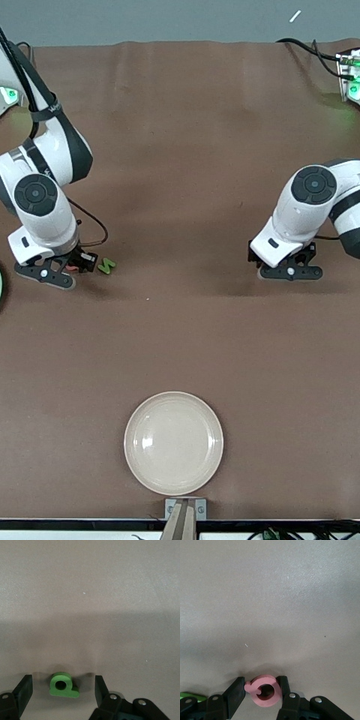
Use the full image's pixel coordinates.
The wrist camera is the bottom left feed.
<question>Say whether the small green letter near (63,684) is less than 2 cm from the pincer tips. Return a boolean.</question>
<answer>True</answer>
